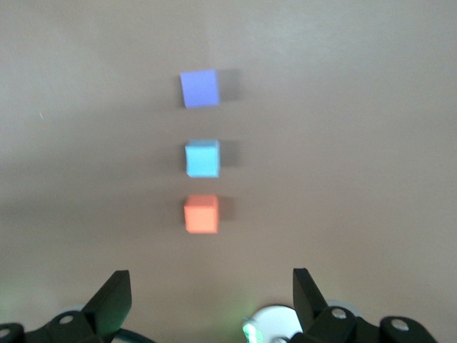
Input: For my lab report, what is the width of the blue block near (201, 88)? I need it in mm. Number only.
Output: 65
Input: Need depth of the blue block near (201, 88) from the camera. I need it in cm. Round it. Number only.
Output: 50
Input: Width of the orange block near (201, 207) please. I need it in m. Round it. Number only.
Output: 0.07
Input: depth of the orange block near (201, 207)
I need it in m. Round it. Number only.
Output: 0.59
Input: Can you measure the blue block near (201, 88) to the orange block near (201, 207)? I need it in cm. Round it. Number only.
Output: 24
